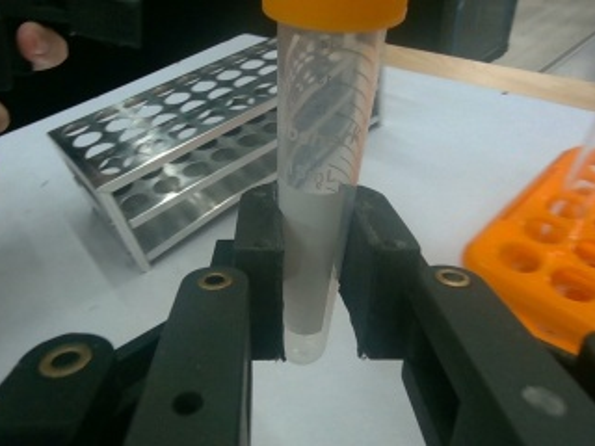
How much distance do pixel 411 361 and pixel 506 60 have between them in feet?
7.437

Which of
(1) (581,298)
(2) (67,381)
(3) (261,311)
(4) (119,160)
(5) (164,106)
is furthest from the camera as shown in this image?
(5) (164,106)

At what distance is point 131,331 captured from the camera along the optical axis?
234 mm

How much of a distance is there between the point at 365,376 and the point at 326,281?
0.124 m

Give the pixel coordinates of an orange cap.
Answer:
(335,12)

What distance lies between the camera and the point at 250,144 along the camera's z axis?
0.298 meters

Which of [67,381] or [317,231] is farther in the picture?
[317,231]

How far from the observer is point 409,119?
37.2 cm

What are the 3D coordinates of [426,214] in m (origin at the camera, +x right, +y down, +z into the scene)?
(0.088, -0.006, 0.280)

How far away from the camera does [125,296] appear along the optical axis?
0.836 feet

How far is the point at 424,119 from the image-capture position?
0.369 m

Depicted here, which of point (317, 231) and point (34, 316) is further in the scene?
point (34, 316)

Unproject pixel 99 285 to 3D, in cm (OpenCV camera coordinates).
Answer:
(-13.3, 4.2, 26.4)

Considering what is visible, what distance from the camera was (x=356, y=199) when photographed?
9.3 cm

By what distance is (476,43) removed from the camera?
163.9cm

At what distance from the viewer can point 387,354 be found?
0.085 m

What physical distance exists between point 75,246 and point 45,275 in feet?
0.098

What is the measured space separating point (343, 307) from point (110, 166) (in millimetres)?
159
